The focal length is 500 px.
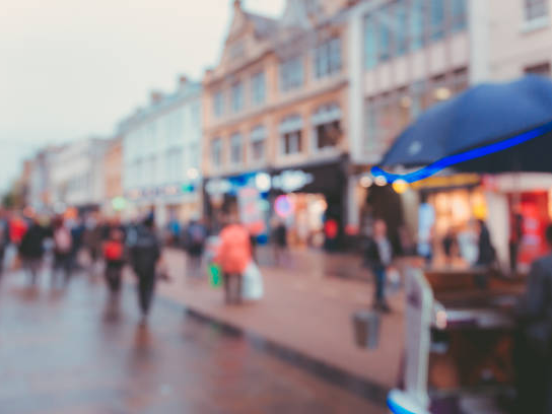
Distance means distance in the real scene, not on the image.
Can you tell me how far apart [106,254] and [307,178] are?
15.6 m

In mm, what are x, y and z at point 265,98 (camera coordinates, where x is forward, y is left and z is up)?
(29032, 621, 6302)

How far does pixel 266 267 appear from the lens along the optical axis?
728 inches

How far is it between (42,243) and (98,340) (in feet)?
25.7

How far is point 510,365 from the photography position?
458cm

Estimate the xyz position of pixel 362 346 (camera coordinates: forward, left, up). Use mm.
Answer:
(5119, -892, -1435)

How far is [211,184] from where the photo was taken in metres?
33.4

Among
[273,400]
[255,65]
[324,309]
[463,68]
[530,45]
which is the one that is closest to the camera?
[273,400]

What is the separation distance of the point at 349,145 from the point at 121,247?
575 inches

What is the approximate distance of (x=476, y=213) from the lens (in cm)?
1819

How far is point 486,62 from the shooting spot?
17.1 metres

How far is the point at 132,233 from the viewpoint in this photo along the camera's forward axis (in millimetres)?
9138

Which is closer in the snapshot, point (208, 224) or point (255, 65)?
point (208, 224)

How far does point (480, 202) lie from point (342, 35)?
35.0 feet

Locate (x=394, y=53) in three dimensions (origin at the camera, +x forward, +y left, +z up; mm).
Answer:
(21005, -4990, 6490)

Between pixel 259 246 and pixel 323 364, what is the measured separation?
22440 mm

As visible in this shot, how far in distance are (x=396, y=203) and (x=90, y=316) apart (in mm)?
15276

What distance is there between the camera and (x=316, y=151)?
25.4m

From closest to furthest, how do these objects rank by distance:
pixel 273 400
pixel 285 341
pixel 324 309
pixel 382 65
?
1. pixel 273 400
2. pixel 285 341
3. pixel 324 309
4. pixel 382 65

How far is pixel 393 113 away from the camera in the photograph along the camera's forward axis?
21.0 metres

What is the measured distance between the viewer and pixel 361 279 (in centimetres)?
1457

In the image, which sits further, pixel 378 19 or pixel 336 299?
pixel 378 19

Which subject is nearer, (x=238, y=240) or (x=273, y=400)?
(x=273, y=400)
